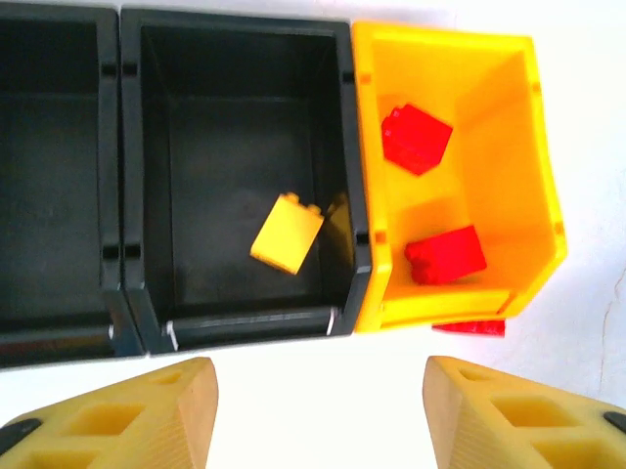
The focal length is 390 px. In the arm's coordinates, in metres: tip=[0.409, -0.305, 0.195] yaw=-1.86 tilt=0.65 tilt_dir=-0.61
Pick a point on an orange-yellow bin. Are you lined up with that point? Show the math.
Orange-yellow bin: at (509, 147)
Going straight down, the gripper lands at: (267, 331)
Offset right in the picture ≈ 0.158 m
Offset up in the picture ≈ 0.115 m
Picture right, in the arm's axes = (cos(yaw), sin(yaw)) = (cos(-1.86), sin(-1.86)) = (-0.285, -0.958)
Picture up, in the arm's axes = (-sin(yaw), cos(yaw)) = (0.958, -0.285)
Move = offset right * picture right + offset up * picture up = 0.158 * (-0.285, -0.958) + 0.115 * (0.958, -0.285) = (0.065, -0.184) m
Target = tip + move = (0.409, -0.305) + (0.065, -0.184) = (0.474, -0.489) m
Distance to move = sqrt(0.065^2 + (-0.184)^2) = 0.195 m
Lined up (within 0.02 m)? 0.195 >= 0.02, so no
